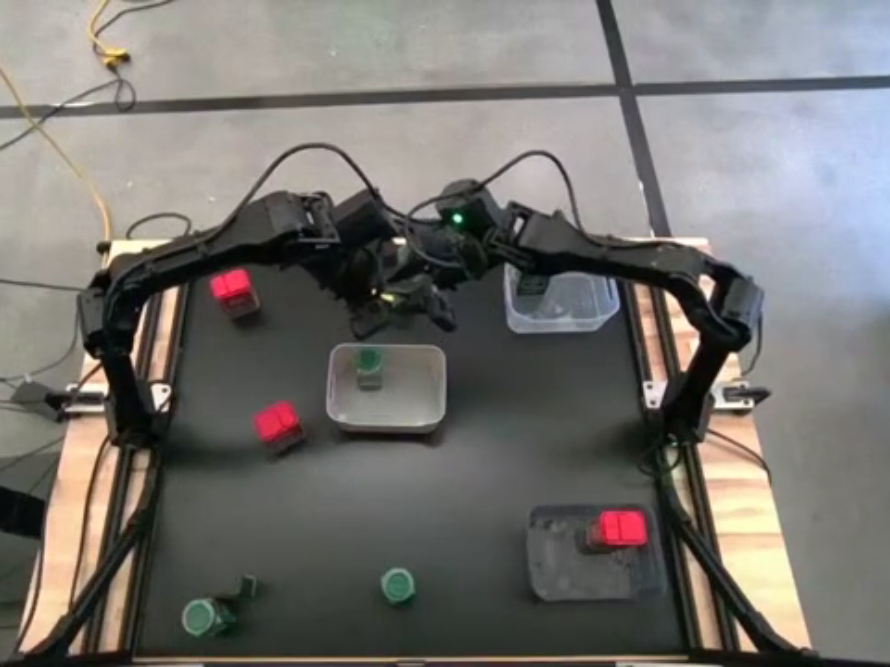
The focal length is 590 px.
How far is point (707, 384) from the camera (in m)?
0.84
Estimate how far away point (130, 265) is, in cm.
66.2
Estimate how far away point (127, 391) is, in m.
0.85
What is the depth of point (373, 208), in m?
0.70
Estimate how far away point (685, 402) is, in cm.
89.2
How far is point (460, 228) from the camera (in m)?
0.80
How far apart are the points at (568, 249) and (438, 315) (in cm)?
19.2
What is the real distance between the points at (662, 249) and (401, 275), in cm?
38.4
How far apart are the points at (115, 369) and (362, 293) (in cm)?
34.6
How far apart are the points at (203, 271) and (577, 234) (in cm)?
46.4
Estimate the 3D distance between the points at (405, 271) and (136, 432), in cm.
49.4
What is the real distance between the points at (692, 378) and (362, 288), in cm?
48.7
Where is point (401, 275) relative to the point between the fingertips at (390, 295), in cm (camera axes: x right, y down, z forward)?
1.7, -3.3, 0.9
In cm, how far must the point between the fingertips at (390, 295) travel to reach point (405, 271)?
4.5
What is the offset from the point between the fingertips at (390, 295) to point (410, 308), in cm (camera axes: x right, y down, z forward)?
3.1, 2.2, -4.9
